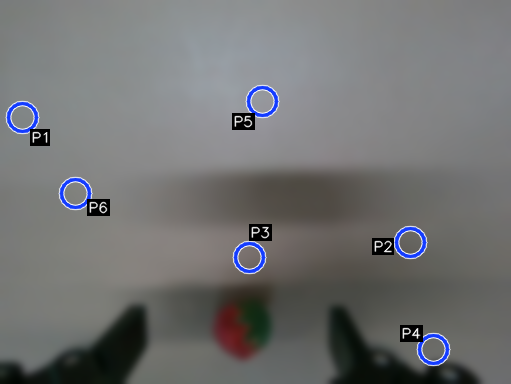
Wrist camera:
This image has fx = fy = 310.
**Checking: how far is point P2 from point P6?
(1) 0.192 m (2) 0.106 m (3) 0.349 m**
(1) 0.192 m

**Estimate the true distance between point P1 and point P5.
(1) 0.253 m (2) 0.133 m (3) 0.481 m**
(2) 0.133 m

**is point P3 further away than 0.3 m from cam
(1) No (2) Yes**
(1) No

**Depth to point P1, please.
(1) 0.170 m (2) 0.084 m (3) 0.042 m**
(1) 0.170 m

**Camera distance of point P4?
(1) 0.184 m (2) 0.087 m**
(1) 0.184 m

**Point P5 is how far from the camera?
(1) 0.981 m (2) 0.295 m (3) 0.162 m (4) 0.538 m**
(3) 0.162 m

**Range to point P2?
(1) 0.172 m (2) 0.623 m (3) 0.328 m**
(1) 0.172 m

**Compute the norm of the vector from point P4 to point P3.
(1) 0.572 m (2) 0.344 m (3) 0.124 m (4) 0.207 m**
(3) 0.124 m

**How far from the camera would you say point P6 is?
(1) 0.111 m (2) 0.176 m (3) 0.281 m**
(2) 0.176 m

